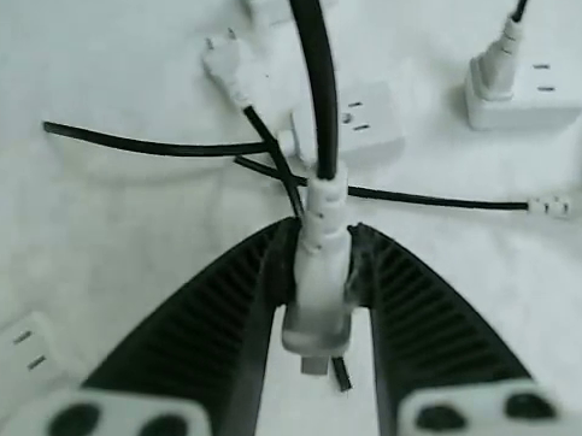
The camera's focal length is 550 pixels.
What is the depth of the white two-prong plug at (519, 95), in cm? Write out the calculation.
Actual size: about 4.9 cm
Endpoints: (476, 58), (558, 128)
Size in the image = sqrt((558 - 476)^2 + (128 - 58)^2) = 108 px
Depth = focal length * actual size / size in the image = 550 * 4.9 / 108 = 25.0 cm
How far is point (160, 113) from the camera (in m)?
0.27
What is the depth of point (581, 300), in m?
0.21
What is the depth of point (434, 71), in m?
0.26
